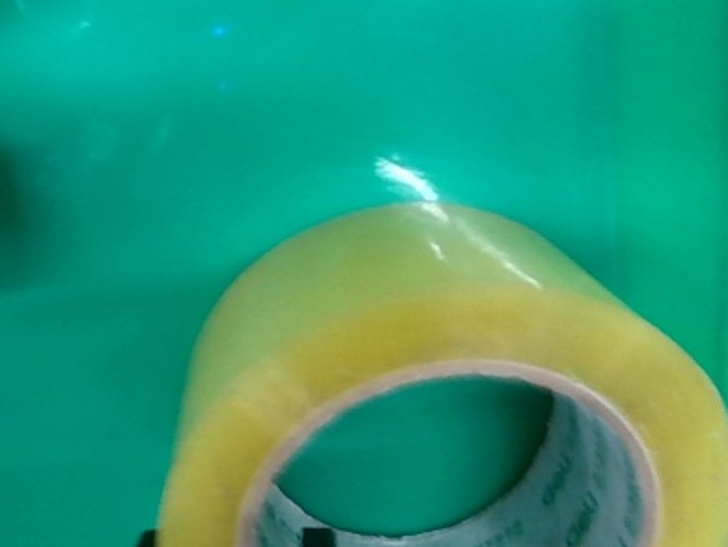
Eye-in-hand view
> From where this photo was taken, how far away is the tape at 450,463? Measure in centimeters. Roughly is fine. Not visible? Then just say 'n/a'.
It's roughly 19 centimeters from the lens.
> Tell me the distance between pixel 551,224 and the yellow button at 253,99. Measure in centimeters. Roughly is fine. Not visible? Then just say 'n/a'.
n/a
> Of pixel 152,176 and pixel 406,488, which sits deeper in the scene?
I'd go with pixel 406,488.
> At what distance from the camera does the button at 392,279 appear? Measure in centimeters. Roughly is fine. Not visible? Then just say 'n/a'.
n/a
